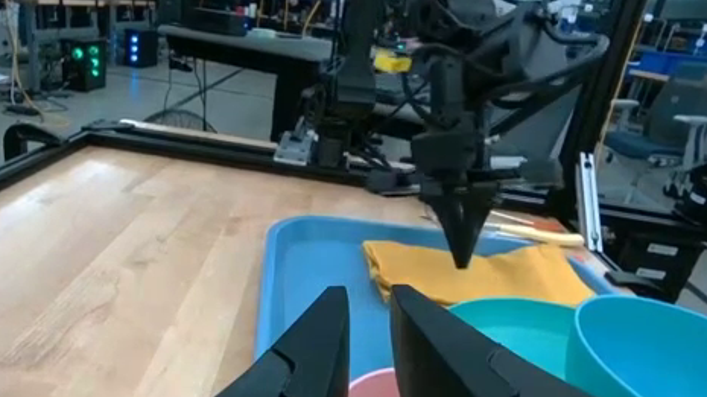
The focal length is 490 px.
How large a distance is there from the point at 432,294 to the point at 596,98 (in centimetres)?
44.2

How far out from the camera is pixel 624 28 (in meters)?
0.694

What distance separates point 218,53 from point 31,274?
96.4 centimetres

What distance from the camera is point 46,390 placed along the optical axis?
283 millimetres

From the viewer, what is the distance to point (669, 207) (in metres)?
0.859

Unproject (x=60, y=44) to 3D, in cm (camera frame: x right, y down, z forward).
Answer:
(-251.7, -131.8, 406.2)

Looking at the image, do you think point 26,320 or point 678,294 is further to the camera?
point 678,294

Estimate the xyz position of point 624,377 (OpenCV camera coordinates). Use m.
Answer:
(0.185, 0.124, 0.345)

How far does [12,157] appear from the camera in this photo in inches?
25.03

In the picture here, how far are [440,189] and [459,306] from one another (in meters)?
0.123

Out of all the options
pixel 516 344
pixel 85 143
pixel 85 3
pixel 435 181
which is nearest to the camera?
pixel 516 344

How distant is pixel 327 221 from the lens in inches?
21.70

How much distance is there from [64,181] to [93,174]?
0.043 meters

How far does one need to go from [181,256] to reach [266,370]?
42.6cm

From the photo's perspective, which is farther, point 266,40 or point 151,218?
point 266,40

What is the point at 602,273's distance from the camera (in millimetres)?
609

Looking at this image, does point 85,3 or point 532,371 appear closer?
point 532,371

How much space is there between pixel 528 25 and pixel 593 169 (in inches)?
15.55

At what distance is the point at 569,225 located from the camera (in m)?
0.765

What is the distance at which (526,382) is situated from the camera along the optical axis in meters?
0.064

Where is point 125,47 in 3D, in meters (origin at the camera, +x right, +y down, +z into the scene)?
(-2.246, -1.479, 4.717)

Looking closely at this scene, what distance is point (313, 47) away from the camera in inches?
50.07

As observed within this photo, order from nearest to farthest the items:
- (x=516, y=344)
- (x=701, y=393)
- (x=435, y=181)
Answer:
(x=701, y=393) < (x=516, y=344) < (x=435, y=181)
